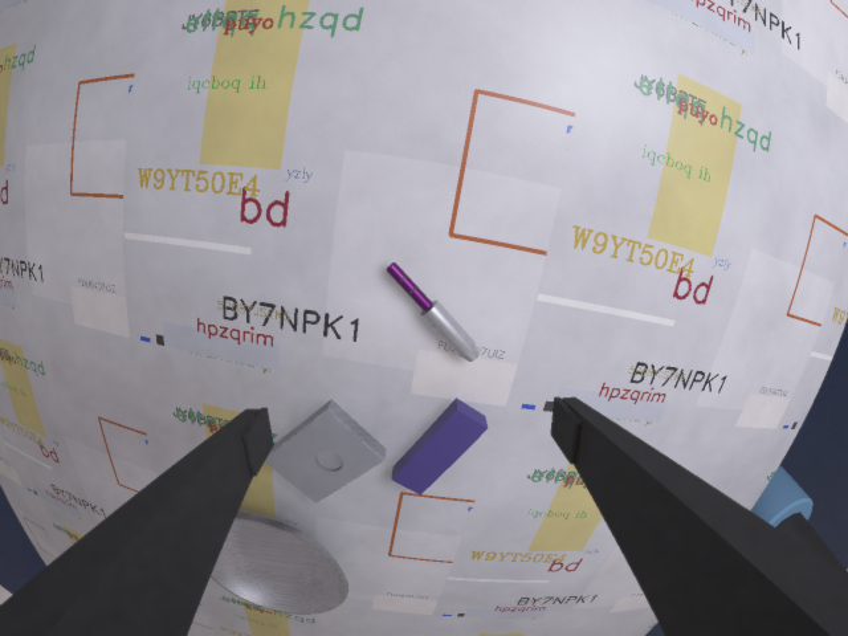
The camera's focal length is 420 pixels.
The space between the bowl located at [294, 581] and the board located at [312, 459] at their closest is 2.8 centimeters.
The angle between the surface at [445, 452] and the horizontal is 0 deg.
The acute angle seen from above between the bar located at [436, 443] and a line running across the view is 54 deg.
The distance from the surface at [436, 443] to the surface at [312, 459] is 7.9 centimeters.
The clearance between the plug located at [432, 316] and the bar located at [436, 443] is 2.7 centimeters.
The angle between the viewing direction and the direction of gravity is 20 deg.
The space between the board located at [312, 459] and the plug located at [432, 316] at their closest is 7.7 centimeters.
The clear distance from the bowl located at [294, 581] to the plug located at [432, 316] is 16.9 centimeters.
